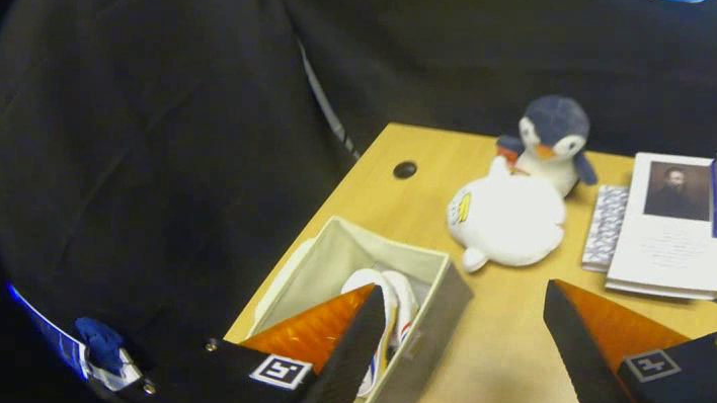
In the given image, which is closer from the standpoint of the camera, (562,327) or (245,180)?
(562,327)

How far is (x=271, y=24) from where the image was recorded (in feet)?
2.782

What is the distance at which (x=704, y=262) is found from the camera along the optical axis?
0.754ft

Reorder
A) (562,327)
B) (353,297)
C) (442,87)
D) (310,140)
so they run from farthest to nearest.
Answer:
(310,140), (442,87), (353,297), (562,327)

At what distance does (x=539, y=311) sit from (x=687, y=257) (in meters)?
0.223

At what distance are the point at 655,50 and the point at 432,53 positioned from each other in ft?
1.470

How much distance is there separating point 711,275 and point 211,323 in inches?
48.65

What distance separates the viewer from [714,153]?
344mm

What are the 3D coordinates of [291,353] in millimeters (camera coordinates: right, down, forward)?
(-28, 61, 104)

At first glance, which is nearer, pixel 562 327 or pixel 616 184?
pixel 562 327

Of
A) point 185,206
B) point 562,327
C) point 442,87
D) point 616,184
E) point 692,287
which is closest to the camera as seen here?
point 562,327

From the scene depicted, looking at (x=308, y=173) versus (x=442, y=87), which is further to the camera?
(x=308, y=173)

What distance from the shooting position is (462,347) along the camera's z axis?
0.417 metres

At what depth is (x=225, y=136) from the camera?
2.950ft

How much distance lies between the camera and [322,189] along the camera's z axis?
1203 mm

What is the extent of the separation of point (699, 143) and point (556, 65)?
0.338 meters

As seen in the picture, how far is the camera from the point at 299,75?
0.994 metres

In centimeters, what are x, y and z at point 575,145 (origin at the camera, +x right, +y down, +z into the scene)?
(27.6, -7.9, 35.4)

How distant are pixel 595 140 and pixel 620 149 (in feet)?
0.189

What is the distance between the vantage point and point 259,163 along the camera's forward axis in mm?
1005

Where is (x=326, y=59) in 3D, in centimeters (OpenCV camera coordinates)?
(-11.3, -44.9, 86.4)

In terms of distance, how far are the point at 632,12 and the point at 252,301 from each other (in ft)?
2.998

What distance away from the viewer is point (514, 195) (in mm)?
411
